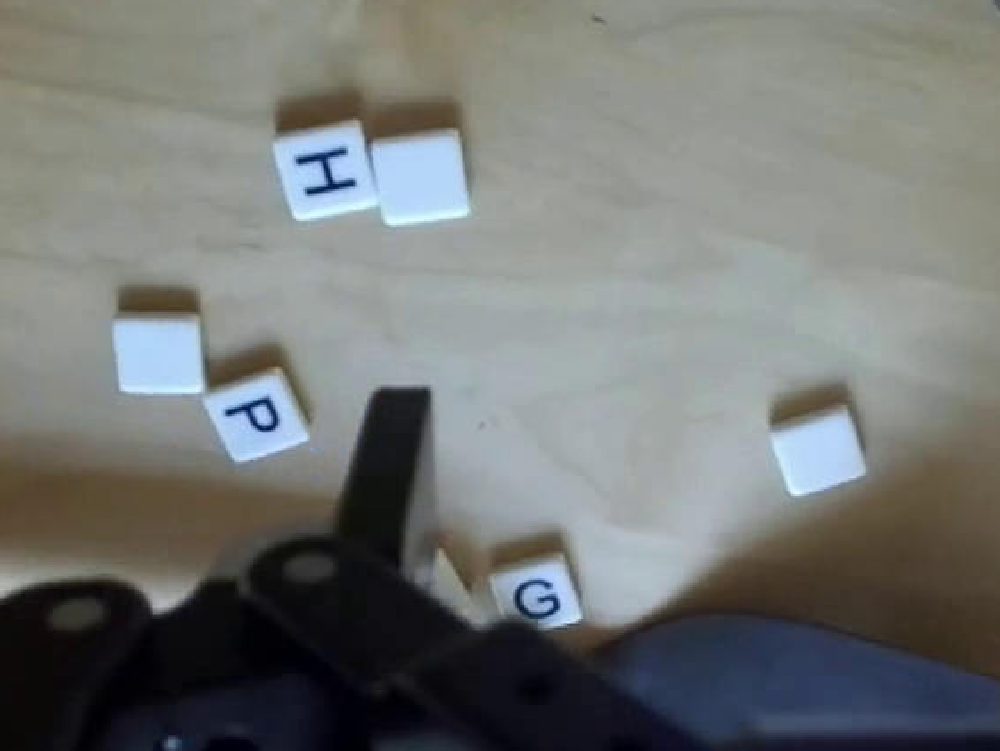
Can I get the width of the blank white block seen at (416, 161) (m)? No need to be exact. I'd say 0.02 metres.
